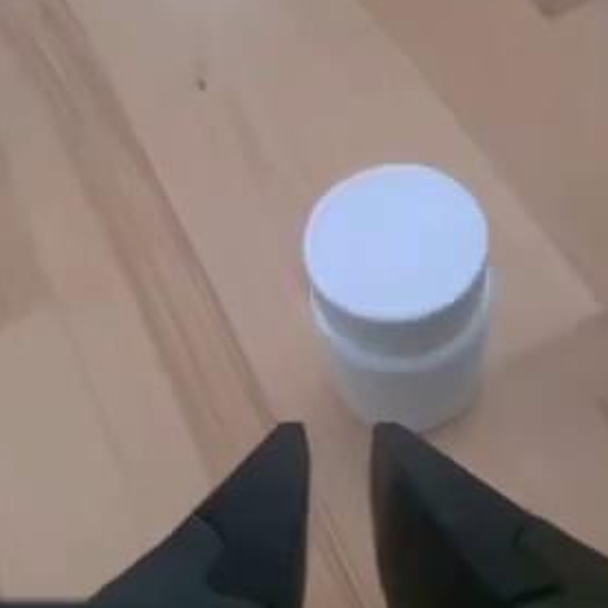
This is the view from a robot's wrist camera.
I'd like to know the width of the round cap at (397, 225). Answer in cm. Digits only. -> 3
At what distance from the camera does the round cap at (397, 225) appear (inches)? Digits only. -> 5
